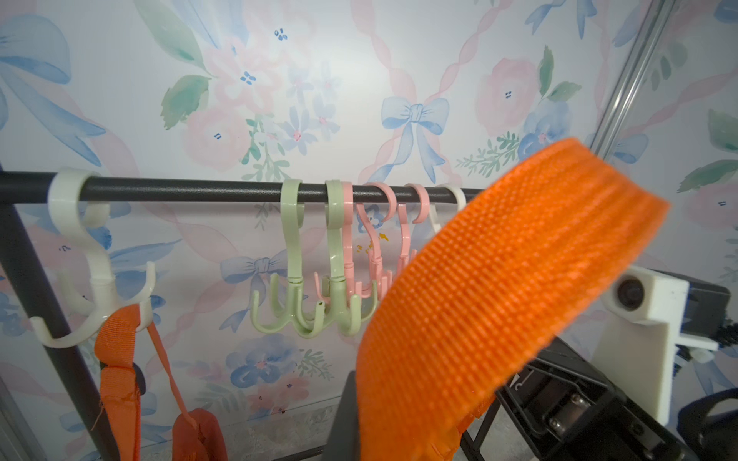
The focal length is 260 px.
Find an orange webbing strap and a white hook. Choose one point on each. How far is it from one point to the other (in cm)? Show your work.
Orange webbing strap: at (516, 266), depth ≈ 5.7 cm
White hook: at (67, 183), depth ≈ 16.1 cm
Offset in the image plane ≈ 22.2 cm
Depth offset = 16.1 - 5.7 = 10.4 cm
Distance = sqrt(offset in the image plane^2 + depth offset^2) = sqrt(22.2^2 + 10.4^2) = 24.5 cm
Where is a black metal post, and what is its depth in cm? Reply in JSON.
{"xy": [70, 370], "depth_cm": 20.9}
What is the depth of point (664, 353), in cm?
15.5
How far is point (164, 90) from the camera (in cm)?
33.7
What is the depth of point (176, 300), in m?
0.448
